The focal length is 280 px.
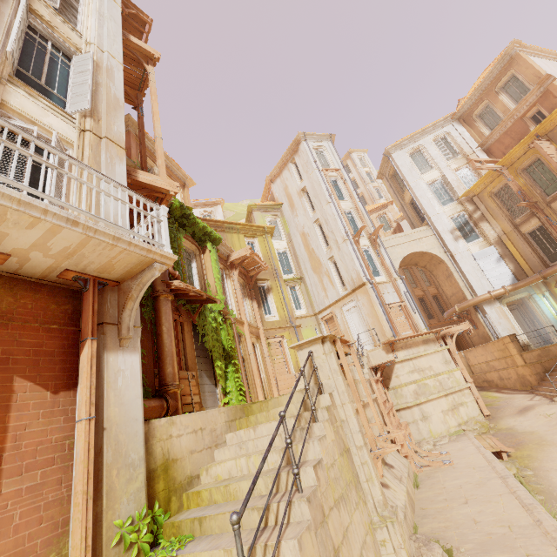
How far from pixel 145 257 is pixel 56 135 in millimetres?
3575

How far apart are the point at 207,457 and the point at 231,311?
9.03 m

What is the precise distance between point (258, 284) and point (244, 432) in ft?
47.4

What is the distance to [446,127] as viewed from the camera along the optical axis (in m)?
25.4

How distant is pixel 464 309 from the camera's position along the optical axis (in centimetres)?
2073

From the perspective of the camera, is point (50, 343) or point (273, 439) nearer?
point (273, 439)

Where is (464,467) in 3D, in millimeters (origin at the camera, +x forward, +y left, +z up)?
(9484, -6328, -6446)

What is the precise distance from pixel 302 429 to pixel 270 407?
6.48ft

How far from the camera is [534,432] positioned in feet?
38.8

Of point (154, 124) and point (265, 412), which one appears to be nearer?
point (265, 412)

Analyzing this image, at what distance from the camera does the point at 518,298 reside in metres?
19.8

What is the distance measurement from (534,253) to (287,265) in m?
18.3

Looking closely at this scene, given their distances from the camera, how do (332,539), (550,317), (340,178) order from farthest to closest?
(340,178) → (550,317) → (332,539)

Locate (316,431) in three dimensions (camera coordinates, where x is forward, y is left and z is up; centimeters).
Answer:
(493, -67, -270)

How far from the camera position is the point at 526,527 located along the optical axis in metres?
5.52

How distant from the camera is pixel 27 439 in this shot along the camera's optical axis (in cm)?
345

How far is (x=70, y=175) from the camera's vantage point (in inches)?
153

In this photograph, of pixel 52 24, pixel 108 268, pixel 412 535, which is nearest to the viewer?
pixel 108 268

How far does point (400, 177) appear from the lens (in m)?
25.8

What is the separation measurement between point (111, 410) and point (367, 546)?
461 cm

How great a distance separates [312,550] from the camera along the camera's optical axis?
3.11 metres

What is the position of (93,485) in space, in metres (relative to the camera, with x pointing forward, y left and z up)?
(3.57, 2.37, -2.65)

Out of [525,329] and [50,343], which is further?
[525,329]
